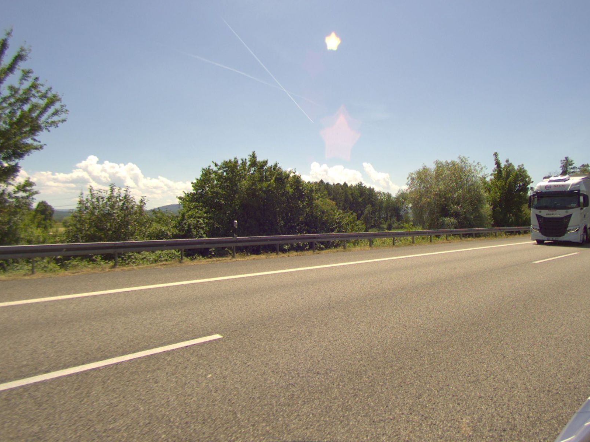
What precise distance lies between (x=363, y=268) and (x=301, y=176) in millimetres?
10552

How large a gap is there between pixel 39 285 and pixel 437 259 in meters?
11.4

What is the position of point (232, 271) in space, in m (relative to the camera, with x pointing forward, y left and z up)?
(10.00, 1.69, -1.31)

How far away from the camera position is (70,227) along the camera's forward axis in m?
13.8

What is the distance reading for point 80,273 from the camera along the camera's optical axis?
31.6 feet

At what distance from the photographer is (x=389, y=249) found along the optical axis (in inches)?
645

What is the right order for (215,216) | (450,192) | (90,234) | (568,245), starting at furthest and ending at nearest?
(450,192), (568,245), (215,216), (90,234)

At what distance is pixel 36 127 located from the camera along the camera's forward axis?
11899 mm

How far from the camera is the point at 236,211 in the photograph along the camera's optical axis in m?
16.8

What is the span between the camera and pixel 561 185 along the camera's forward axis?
812 inches

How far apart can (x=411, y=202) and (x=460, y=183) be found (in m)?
4.43

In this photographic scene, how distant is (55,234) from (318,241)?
11.1 metres

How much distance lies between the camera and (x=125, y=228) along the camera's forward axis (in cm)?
1378

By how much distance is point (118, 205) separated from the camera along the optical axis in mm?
13667

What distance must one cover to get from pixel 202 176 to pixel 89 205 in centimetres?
546

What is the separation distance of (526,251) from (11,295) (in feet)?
56.8

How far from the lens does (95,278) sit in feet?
28.8

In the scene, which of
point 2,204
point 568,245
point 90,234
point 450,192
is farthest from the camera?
point 450,192

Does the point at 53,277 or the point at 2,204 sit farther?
the point at 2,204

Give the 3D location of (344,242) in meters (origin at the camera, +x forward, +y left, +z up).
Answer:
(20.10, -2.75, -1.11)

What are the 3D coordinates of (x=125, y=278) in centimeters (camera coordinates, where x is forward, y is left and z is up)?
(879, 399, -131)

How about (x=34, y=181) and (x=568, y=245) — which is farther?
(x=568, y=245)

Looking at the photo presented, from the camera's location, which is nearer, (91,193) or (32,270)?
(32,270)
